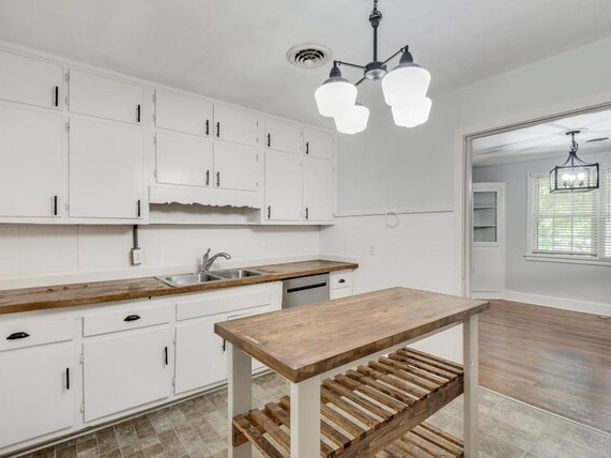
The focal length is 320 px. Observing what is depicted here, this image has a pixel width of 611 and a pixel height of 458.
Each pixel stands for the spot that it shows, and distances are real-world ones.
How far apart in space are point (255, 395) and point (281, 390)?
223 millimetres

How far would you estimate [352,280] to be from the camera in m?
3.58

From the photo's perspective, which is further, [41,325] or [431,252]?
[431,252]

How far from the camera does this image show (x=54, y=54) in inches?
84.0

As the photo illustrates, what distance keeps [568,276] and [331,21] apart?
5527mm

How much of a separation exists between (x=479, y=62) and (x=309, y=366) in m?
2.43

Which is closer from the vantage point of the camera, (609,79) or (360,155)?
(609,79)

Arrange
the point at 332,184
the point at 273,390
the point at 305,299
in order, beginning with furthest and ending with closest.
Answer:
the point at 332,184 > the point at 305,299 > the point at 273,390

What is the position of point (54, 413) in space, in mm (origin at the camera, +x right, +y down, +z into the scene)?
(-1508, 1107, 1900)

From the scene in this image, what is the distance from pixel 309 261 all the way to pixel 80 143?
8.32ft

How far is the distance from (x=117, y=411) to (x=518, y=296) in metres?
6.06

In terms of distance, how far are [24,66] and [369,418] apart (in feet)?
9.46

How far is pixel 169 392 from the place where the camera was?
7.59 feet

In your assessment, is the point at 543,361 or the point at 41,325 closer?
the point at 41,325

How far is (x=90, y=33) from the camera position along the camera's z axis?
1.93 metres

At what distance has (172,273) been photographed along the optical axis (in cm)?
291

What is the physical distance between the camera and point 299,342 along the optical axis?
1184mm

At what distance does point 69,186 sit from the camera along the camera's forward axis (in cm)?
222

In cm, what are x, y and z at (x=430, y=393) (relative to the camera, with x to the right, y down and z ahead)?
(61, 79, 155)

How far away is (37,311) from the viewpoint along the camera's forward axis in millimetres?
1860

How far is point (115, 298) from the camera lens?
6.77ft

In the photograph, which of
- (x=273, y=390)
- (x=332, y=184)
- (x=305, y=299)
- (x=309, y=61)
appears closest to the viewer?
(x=309, y=61)

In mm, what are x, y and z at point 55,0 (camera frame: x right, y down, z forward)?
(-1300, -1186, 1645)
